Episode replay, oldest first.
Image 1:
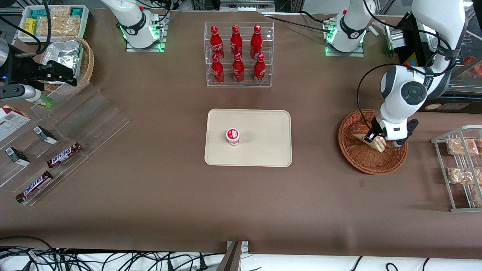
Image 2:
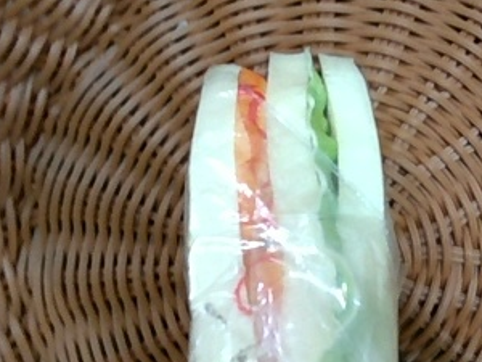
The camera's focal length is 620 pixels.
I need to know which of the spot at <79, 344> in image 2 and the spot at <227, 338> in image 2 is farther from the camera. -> The spot at <79, 344> in image 2.
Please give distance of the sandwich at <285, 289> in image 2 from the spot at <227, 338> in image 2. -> Approx. 1.6 centimetres.
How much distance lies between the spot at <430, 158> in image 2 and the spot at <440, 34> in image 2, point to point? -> Approx. 4.1 centimetres.
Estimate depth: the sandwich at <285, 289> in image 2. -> Approx. 13.5 centimetres.
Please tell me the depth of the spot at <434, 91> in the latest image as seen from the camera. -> Approx. 19.9 centimetres.
